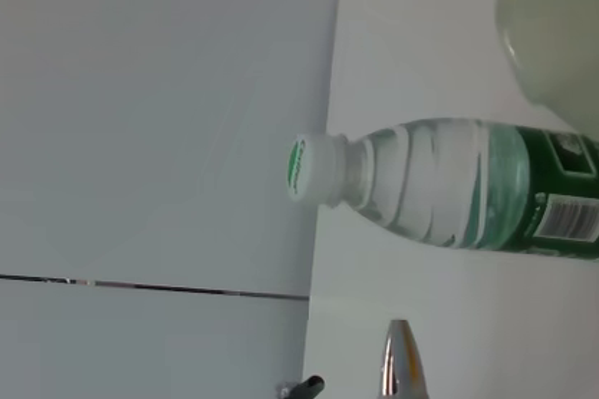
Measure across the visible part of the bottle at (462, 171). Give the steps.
Real size ~ 5.8 cm
Endpoints: (456, 248), (467, 119)
Apparent size = sqrt((467 - 456)**2 + (248 - 119)**2) = 129 px
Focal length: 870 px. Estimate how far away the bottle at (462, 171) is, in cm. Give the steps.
Distance from the camera = focal length * real size / apparent size = 870 * 5.8 / 129 = 39.1 cm
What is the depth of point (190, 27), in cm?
83.1
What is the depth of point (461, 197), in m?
0.381
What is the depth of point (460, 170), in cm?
37.9
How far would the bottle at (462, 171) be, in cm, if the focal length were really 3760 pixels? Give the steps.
Distance from the camera = focal length * real size / apparent size = 3760 * 5.8 / 129 = 169.1 cm
